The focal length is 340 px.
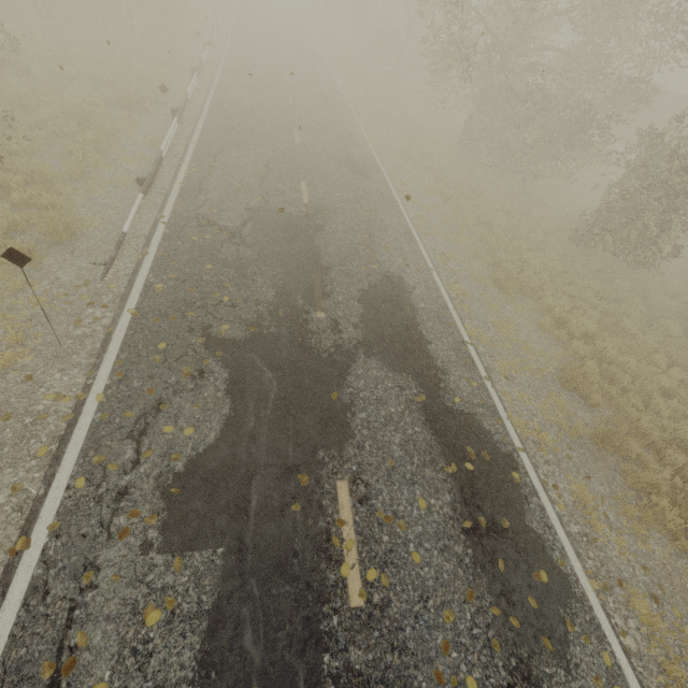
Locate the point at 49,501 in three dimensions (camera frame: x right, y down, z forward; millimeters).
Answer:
(-3579, 1917, 4188)

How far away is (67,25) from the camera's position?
16641mm

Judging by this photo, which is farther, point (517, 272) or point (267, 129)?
point (267, 129)

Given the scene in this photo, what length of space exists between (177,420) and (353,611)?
347 centimetres

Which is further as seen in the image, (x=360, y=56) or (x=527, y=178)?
(x=360, y=56)

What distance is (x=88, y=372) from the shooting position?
5500 mm

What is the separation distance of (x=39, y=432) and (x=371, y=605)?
500 cm

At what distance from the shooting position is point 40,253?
6.97m

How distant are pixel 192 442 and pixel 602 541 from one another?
6.88 meters

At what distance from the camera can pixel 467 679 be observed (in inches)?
156

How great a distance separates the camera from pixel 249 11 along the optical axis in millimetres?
34406

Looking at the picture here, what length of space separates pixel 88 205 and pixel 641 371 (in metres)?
14.8

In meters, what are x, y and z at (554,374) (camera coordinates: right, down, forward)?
(5.23, 0.76, 8.56)

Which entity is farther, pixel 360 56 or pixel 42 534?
pixel 360 56

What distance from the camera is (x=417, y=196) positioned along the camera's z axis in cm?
1402

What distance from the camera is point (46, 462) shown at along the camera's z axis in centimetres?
454

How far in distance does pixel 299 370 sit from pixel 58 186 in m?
7.66

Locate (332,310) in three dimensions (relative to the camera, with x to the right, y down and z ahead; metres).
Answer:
(-0.25, -0.75, 7.62)

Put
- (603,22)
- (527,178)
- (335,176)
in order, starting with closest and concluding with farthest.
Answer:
(335,176), (603,22), (527,178)

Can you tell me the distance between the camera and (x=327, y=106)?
60.6ft

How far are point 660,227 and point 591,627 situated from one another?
1215cm

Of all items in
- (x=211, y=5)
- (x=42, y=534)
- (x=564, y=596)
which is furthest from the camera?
(x=211, y=5)

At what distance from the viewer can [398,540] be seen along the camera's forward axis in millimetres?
4781
